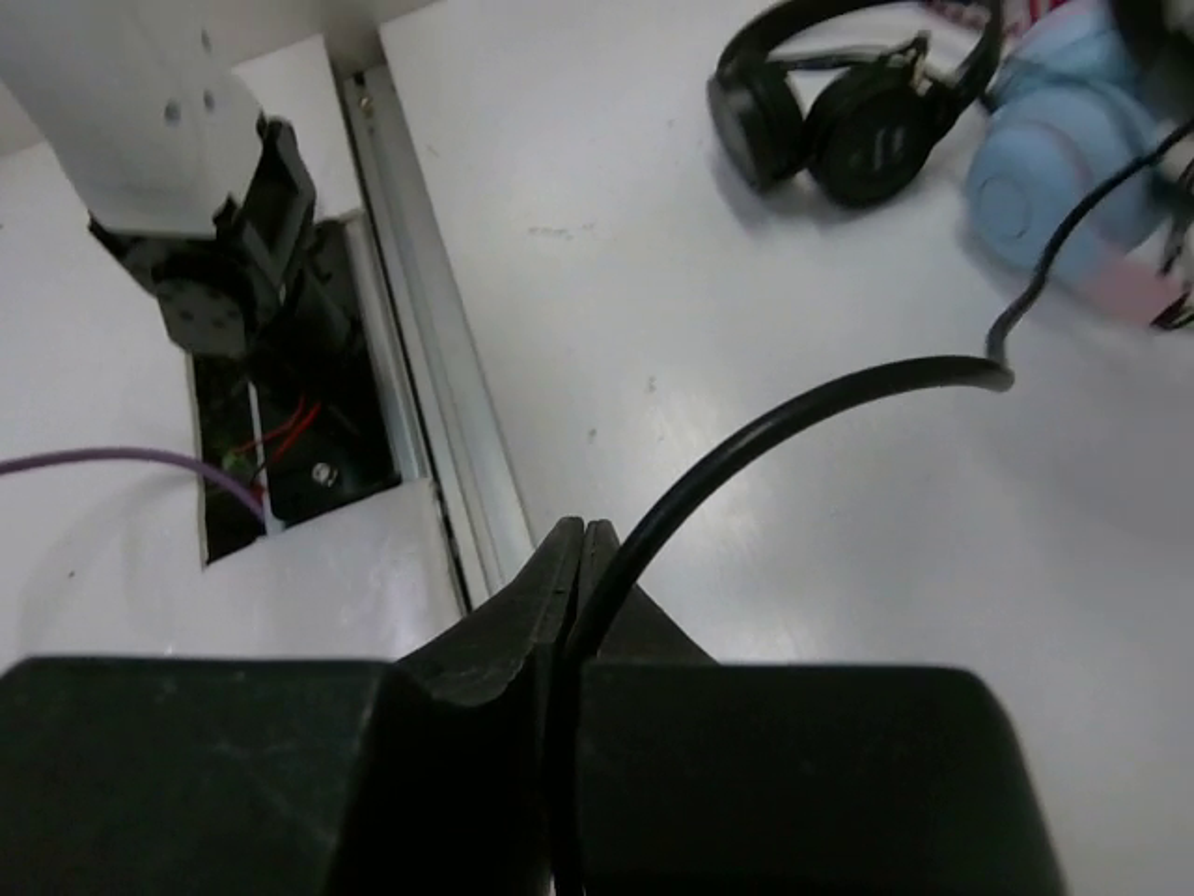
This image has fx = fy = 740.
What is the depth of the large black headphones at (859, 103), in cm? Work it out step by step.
Actual size ≈ 13.7 cm
Edges: (709, 103), (971, 103)
Size in the image = 971 - 709 = 262 px
Depth = focal length * actual size / size in the image = 740 * 13.7 / 262 = 38.7 cm
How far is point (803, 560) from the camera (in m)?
0.334
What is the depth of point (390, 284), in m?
0.460
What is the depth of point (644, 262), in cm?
42.1
